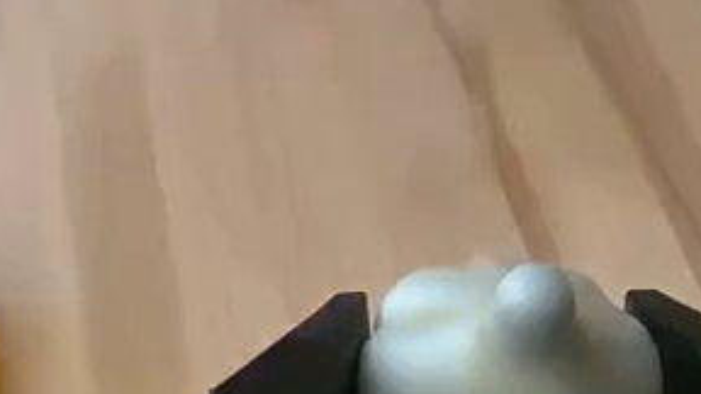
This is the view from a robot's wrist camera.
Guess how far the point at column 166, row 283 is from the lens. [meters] 0.338
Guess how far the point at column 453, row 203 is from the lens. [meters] 0.292
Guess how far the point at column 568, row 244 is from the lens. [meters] 0.267
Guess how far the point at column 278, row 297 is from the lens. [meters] 0.311
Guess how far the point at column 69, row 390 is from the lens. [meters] 0.339
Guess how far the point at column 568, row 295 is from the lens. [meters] 0.083
